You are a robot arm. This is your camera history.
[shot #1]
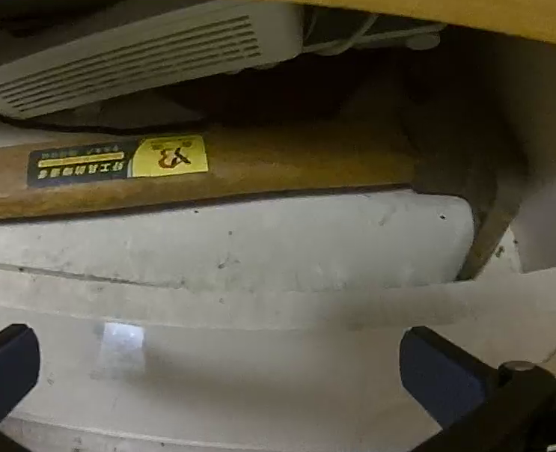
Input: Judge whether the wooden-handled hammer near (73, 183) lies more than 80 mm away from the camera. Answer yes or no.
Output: yes
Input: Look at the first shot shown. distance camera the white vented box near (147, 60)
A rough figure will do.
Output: 196 mm
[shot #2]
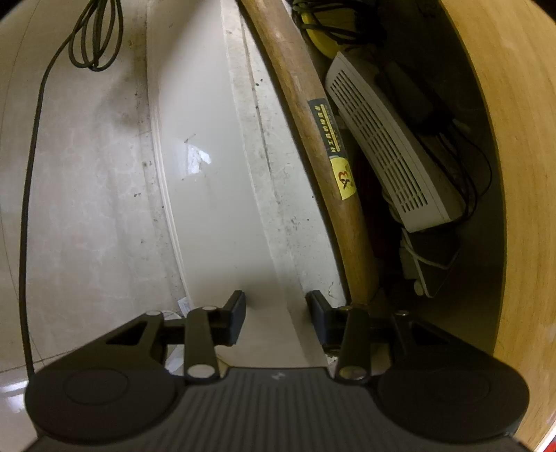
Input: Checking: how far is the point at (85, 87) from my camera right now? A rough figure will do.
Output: 163 mm
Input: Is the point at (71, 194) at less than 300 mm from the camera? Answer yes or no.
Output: yes
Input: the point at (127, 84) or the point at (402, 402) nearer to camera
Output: the point at (402, 402)
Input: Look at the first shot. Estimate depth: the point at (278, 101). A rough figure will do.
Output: 225 mm
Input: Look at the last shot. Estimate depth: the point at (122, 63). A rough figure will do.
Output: 184 mm
